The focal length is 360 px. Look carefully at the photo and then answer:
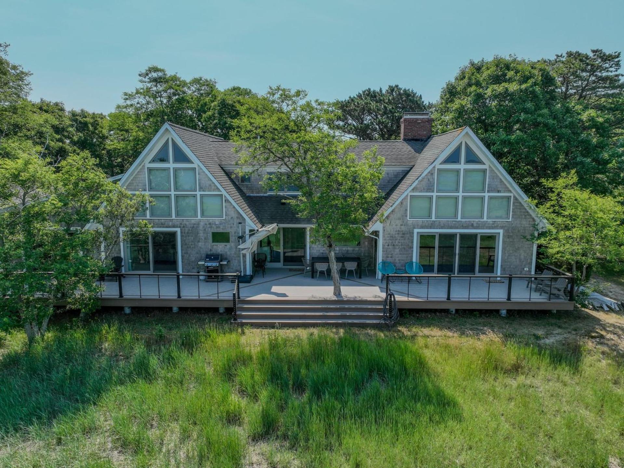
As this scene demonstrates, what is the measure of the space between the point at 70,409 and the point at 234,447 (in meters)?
4.04

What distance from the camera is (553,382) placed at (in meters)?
9.05

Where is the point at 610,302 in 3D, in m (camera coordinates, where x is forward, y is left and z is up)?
(14.68, -12.30, -2.82)

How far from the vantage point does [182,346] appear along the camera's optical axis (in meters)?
10.5

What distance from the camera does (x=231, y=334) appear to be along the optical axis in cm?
1097

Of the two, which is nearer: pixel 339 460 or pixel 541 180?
pixel 339 460

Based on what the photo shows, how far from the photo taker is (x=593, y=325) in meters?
12.7

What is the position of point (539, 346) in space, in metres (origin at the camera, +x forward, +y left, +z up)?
(10.87, -6.93, -3.44)

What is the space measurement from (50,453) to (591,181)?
917 inches

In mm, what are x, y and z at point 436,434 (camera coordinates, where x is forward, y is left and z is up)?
(6984, -2431, -3924)

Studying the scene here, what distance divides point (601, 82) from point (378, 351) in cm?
3102

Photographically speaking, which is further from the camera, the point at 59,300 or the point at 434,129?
the point at 434,129

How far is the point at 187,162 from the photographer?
48.8 ft

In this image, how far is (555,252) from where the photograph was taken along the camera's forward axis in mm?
13437

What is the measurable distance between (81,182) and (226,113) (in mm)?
21563

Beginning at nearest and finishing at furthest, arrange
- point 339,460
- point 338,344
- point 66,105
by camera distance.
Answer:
point 339,460 < point 338,344 < point 66,105

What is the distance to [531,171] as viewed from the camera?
20.5 m

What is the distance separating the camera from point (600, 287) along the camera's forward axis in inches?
562

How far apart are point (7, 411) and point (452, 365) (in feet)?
34.3

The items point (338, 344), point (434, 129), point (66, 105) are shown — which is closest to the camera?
point (338, 344)

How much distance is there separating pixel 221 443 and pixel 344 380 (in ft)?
10.6

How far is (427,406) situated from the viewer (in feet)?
25.2
